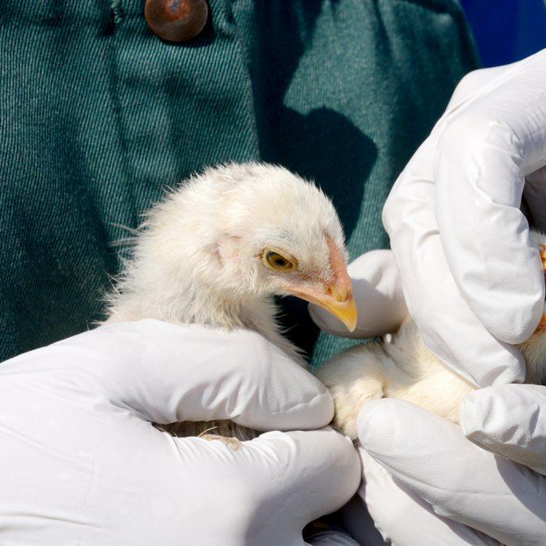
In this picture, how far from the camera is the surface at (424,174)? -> 0.321 metres.
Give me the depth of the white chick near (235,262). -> 0.311 metres.
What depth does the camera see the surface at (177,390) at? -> 0.287 metres.
